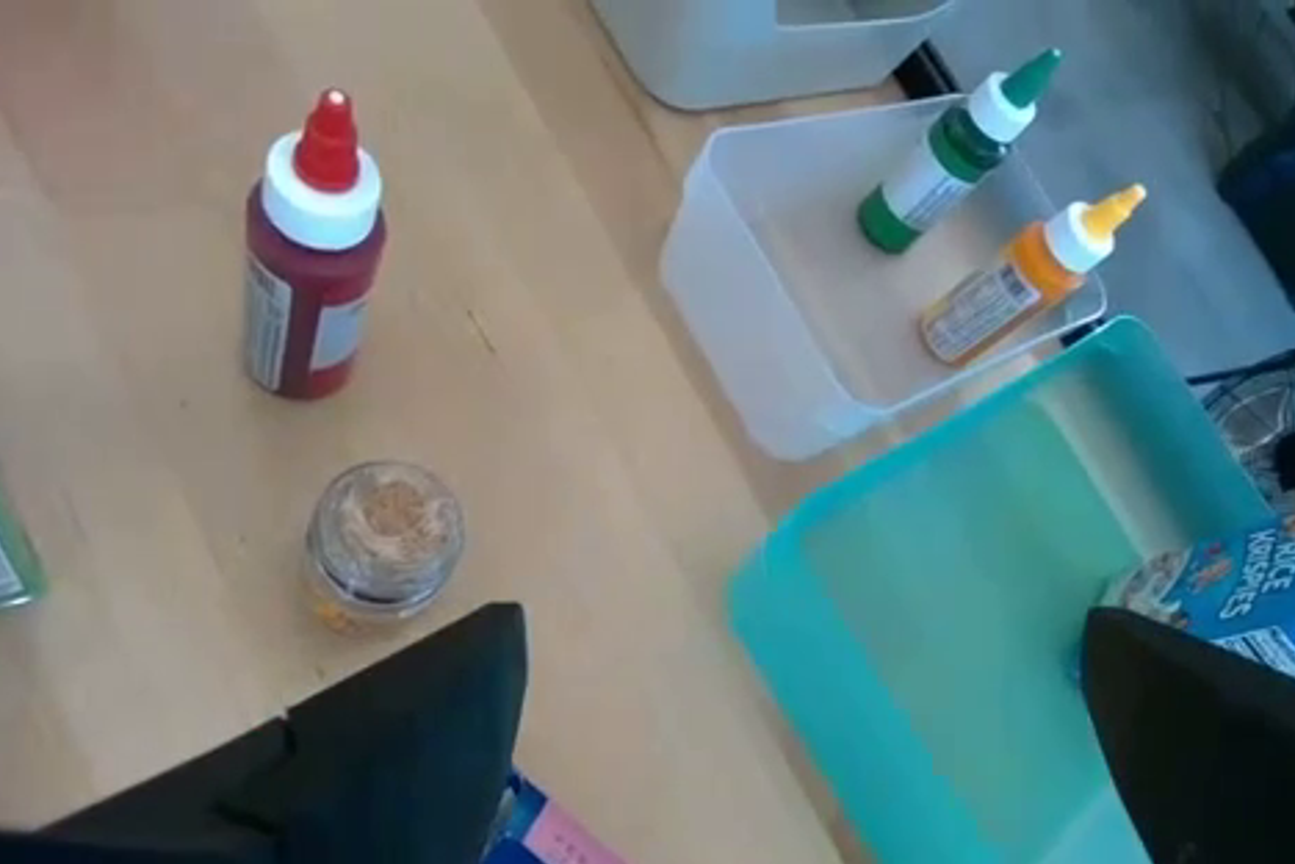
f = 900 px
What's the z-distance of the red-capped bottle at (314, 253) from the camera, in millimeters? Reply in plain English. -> The red-capped bottle at (314, 253) is at a depth of 232 millimeters.
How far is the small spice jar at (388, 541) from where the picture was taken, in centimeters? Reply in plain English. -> The distance between the lens and the small spice jar at (388, 541) is 23.6 centimeters.
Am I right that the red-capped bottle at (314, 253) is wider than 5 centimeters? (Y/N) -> N.
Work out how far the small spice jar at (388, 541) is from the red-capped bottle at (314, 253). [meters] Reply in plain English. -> As the crow flies, the small spice jar at (388, 541) to the red-capped bottle at (314, 253) is 0.077 meters.
